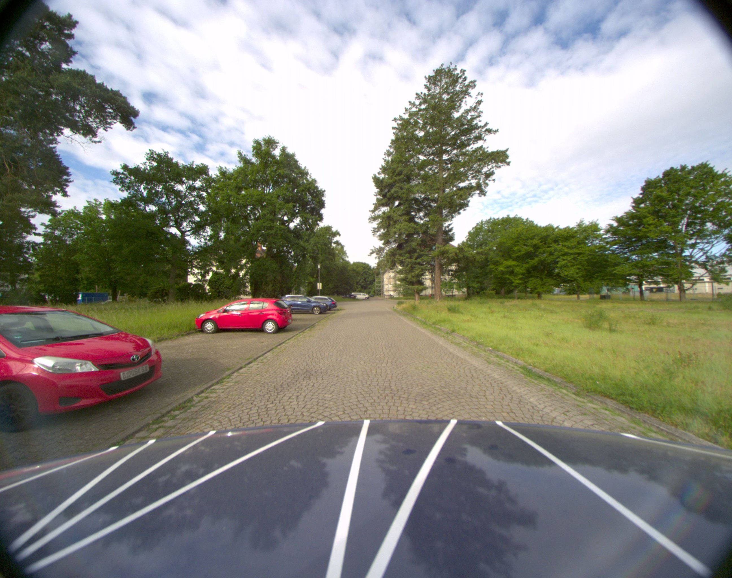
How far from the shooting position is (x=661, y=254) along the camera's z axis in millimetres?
24846

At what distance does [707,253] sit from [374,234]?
104 feet

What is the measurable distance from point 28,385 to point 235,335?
8.30 m

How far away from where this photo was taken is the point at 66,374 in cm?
326

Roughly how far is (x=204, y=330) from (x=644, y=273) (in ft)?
113

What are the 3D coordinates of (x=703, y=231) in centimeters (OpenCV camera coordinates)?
(2455, -439, 1875)

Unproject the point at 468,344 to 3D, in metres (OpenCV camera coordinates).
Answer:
(3.21, 1.67, 8.21)

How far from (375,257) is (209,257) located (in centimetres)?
2061

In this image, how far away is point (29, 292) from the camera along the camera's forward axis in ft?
109

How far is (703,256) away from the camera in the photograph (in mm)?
20253

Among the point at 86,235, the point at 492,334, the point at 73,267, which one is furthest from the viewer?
the point at 86,235

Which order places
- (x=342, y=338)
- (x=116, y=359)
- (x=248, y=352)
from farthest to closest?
(x=342, y=338) > (x=248, y=352) > (x=116, y=359)

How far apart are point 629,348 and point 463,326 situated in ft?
17.2

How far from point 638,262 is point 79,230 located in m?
73.9

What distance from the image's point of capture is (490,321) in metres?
13.5

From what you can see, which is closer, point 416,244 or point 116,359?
point 116,359

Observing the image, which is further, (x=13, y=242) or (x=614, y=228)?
(x=614, y=228)

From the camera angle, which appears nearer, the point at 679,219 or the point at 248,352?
the point at 248,352

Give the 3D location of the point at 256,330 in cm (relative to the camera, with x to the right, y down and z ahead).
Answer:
(-463, 158, 1066)

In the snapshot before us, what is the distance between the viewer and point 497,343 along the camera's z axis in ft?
24.8

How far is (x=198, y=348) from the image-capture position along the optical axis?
27.7 feet

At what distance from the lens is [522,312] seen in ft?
56.2

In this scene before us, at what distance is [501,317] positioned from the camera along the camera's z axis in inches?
579
